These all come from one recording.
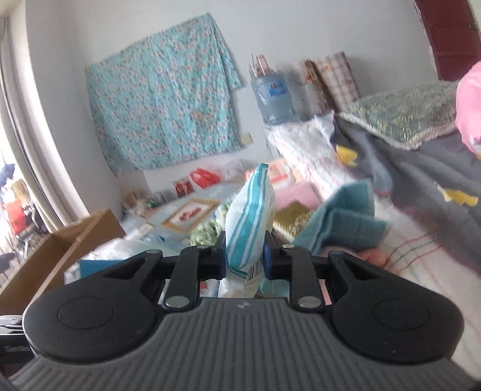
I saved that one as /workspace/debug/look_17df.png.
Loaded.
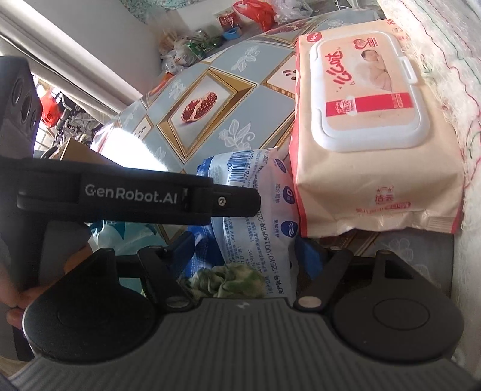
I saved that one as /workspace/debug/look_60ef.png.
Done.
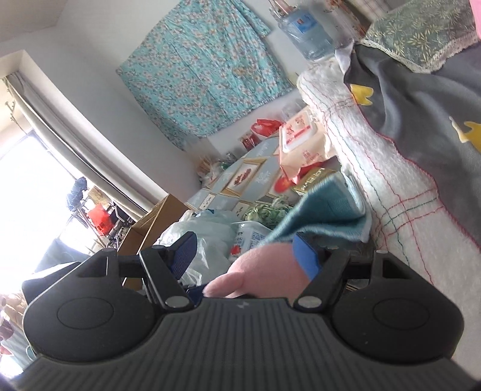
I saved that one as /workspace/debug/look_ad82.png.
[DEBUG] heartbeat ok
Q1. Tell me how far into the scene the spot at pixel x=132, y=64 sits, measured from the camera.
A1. 157 centimetres.

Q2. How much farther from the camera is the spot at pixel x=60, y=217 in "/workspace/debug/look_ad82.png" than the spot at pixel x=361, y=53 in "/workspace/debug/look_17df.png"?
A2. 61 centimetres.

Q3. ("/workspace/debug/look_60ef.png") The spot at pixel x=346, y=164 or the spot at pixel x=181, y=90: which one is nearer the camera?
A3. The spot at pixel x=346, y=164.

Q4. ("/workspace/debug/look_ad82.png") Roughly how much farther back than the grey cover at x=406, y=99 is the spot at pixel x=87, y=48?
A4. 124 centimetres.

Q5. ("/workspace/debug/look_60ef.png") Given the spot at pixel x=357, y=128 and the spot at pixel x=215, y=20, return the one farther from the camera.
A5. The spot at pixel x=215, y=20.

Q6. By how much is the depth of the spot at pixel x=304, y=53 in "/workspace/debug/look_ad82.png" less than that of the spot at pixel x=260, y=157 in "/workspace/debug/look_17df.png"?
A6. 49 centimetres.

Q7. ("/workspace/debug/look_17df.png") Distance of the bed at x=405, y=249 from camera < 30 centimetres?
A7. Yes.

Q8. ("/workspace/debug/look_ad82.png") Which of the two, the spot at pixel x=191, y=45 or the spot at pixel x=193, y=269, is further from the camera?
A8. The spot at pixel x=191, y=45.

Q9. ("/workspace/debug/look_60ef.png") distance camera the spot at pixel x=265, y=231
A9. 12 centimetres.

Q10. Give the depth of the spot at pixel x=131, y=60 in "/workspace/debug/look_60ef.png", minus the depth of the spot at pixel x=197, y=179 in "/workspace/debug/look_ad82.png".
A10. -80 centimetres.

